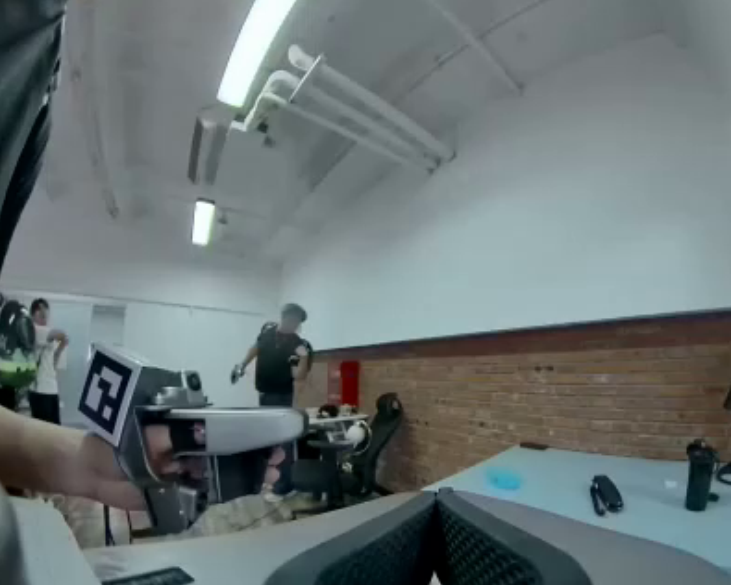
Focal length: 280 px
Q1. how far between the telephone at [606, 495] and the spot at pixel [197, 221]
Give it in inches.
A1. I'd say 177.4 inches.

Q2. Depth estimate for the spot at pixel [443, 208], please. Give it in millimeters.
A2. Maybe 2082 millimeters.

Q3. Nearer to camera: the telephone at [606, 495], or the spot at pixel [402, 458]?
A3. Should be the telephone at [606, 495].

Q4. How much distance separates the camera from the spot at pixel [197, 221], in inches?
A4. It's 140.5 inches away.

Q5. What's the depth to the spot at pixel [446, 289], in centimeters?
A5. Estimated at 187.0 centimeters.

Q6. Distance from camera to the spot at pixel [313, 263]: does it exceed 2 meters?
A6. yes

